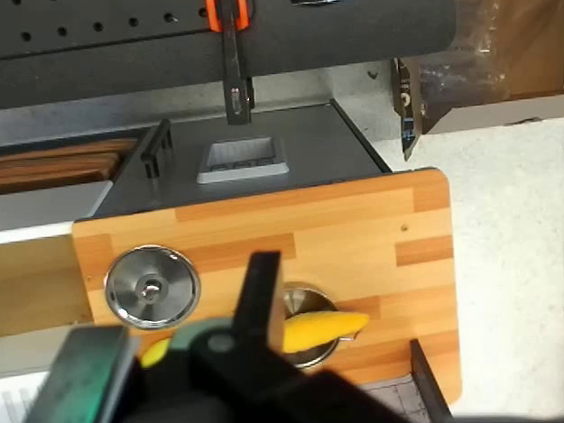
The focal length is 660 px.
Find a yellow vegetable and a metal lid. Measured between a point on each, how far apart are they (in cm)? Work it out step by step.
Yellow vegetable: pixel (315, 327), depth ≈ 69.1 cm
Metal lid: pixel (151, 280), depth ≈ 69.5 cm
Difference across the image ≈ 17.9 cm
Depth difference = 69.5 - 69.1 = 0.4 cm
Distance = √(difference across the image² + depth difference²) = √(17.9² + 0.4²) = 17.9 cm
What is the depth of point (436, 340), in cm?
76.8
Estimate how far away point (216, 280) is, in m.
0.717
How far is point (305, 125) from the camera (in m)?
1.022
